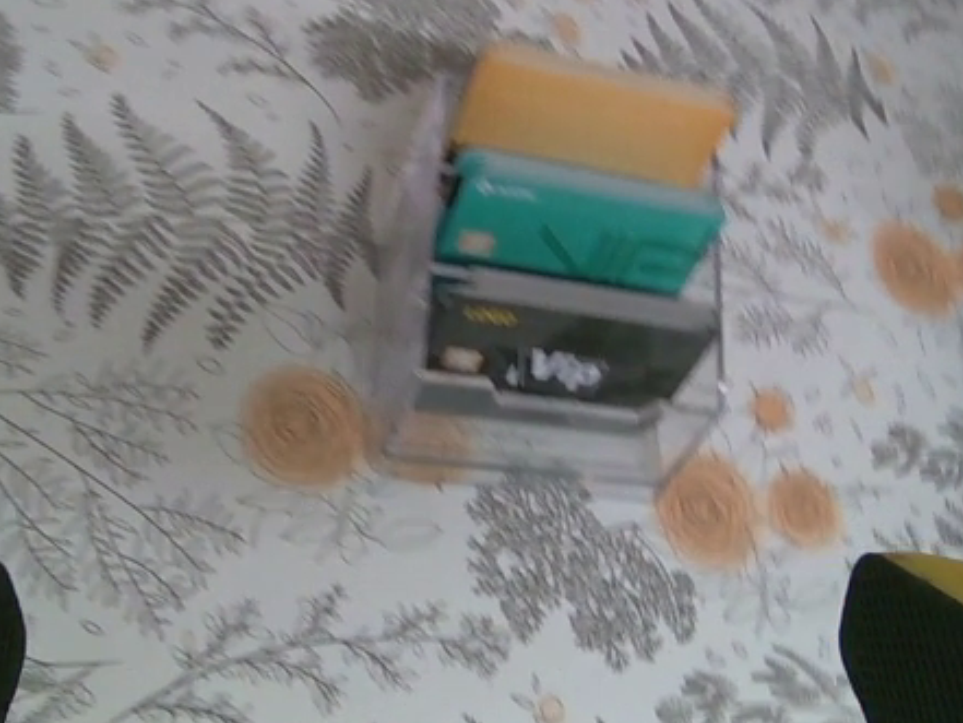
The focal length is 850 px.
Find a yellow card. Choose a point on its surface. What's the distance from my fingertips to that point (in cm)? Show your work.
Where the fingertips would meet: at (430, 596), depth ~ 9.4 cm
Yellow card: at (595, 116), depth ~ 27.3 cm
Forward = object depth - fingertip depth = 27.3 - 9.4 = 17.9 cm
Right of the fingertips ~ 5.6 cm
Down from the fingertips ~ -8.8 cm
Straight-line distance = sqrt(forward**2 + right**2 + down**2) = sqrt(17.9**2 + 5.6**2 + (-8.8)**2) = 20.7 cm
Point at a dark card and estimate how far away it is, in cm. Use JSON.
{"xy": [568, 357], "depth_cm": 27.0}
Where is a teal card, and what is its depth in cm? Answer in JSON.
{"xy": [581, 221], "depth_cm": 27.1}
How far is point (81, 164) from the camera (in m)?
0.296
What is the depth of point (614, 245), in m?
0.278
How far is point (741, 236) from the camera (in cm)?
36.6
